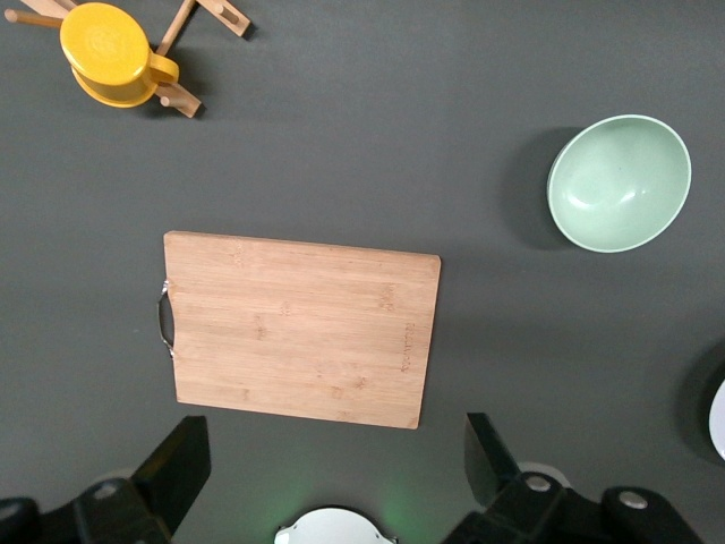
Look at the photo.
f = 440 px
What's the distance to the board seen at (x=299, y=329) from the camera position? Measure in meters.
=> About 0.548 m
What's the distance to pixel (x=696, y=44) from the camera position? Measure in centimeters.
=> About 43.2 cm
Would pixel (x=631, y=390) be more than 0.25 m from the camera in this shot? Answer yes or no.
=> Yes
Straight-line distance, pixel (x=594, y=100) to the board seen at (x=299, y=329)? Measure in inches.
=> About 16.4 in
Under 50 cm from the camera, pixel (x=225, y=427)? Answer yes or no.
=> No
